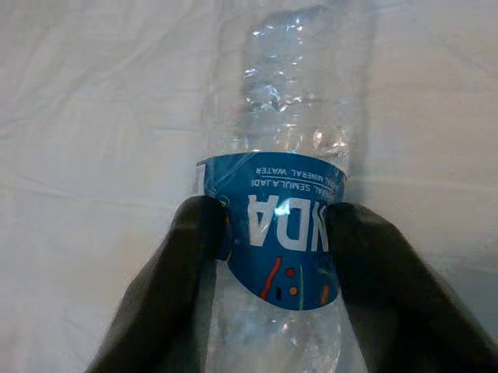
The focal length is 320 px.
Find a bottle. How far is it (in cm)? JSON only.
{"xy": [278, 114], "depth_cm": 11.8}
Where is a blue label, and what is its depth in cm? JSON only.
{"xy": [277, 194], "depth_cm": 9.4}
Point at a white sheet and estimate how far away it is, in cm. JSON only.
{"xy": [104, 78], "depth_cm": 21.9}
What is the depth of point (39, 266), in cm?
17.8
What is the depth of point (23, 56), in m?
0.286
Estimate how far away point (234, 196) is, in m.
0.098
